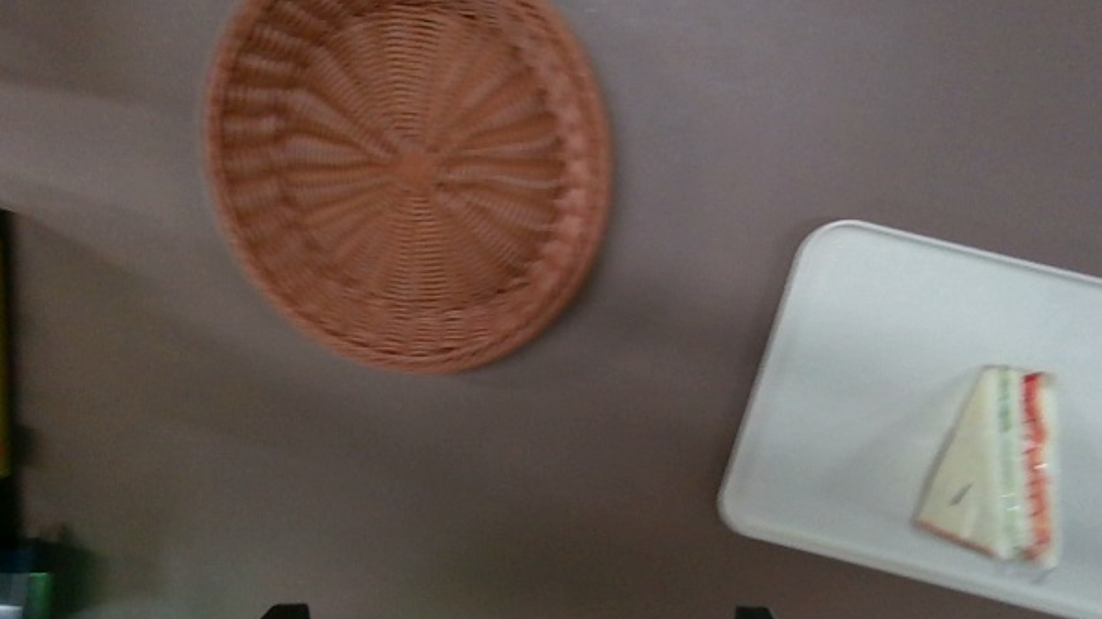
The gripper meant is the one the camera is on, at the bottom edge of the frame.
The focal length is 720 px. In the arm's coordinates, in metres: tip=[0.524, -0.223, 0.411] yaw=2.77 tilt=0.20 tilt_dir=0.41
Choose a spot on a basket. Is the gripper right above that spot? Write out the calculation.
Basket: pixel (411, 135)
Spot straight below the gripper: (640, 293)
Gap right in the image: about -0.170 m
Gap up in the image: about 0.117 m
Image right, in the arm's axes = (cos(yaw), sin(yaw)) = (cos(2.77), sin(2.77)) = (-0.932, 0.363)
Image up, in the arm's axes = (-sin(yaw), cos(yaw)) = (-0.363, -0.932)
Move = gap right * image right + gap up * image up = -0.170 * (-0.932, 0.363) + 0.117 * (-0.363, -0.932) = (0.116, -0.171) m
New position = tip + move = (0.524, -0.223) + (0.116, -0.171) = (0.640, -0.394) m
Length of the move = sqrt(0.116^2 + (-0.171)^2) = 0.207 m
Lined up (within 0.02 m)? 0.207 >= 0.02, so no
